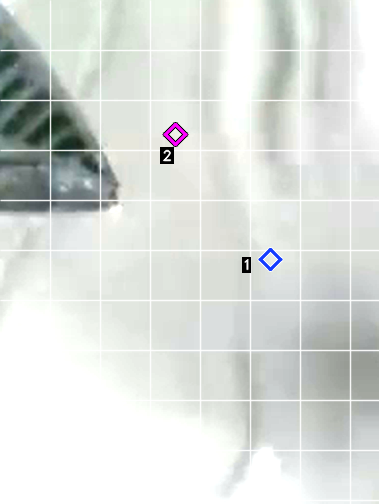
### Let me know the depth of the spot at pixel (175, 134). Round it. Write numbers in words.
Twenty-two centimetres.

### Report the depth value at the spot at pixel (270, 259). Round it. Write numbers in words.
Twenty-one centimetres.

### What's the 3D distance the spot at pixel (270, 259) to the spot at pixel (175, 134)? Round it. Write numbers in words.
Four centimetres.

